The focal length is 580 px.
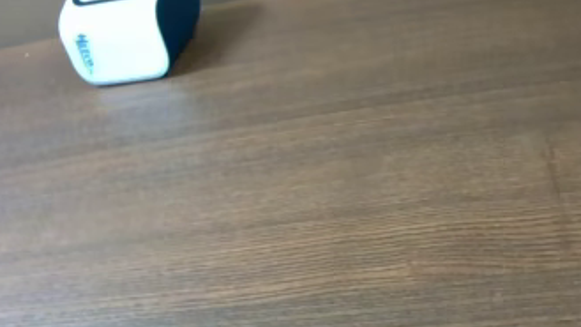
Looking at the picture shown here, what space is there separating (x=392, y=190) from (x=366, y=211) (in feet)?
0.065

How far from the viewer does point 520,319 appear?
0.742 ft

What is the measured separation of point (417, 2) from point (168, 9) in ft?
0.679

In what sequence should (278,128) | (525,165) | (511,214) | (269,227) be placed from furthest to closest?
(278,128) → (269,227) → (525,165) → (511,214)

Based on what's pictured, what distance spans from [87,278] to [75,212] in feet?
0.217

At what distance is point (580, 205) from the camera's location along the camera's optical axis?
261 mm

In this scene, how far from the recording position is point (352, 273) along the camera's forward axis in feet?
0.904

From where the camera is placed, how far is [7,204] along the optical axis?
1.373ft

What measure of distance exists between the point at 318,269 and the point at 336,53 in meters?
0.216

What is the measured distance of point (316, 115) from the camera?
392 mm

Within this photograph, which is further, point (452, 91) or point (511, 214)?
point (452, 91)

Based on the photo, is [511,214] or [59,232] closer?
[511,214]

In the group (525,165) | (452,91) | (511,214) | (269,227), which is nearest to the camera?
(511,214)

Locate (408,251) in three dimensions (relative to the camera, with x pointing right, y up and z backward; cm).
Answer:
(5.8, -4.3, -27.4)

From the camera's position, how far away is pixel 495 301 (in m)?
0.237

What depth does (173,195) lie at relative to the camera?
0.370m

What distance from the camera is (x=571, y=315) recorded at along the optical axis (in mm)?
220

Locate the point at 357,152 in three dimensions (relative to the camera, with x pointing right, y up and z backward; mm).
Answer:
(42, 6, -347)

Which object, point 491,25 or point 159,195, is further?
point 491,25

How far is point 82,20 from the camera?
0.491 m

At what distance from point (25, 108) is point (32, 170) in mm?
108

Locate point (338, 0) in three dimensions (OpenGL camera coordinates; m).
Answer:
(0.045, 0.149, -0.526)

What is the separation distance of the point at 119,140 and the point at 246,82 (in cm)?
10.2
